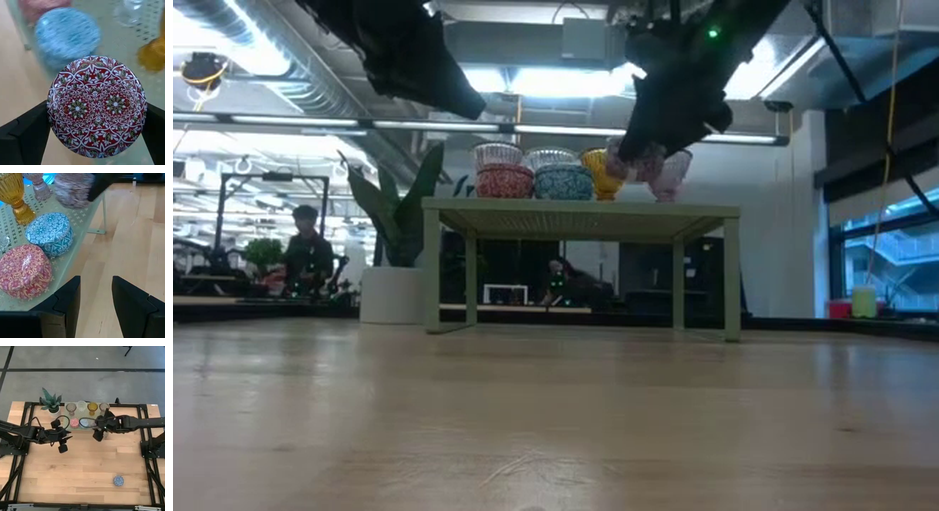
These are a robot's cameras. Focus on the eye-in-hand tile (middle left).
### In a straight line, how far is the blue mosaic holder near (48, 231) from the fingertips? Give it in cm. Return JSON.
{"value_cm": 11.1}

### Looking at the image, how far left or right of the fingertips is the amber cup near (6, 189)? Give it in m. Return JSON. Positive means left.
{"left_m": 0.127}

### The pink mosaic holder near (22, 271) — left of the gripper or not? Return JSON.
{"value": true}

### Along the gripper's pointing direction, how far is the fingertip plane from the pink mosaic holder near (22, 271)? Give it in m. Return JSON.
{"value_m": 0.051}

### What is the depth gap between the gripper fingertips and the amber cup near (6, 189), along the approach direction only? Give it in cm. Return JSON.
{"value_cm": 15.3}

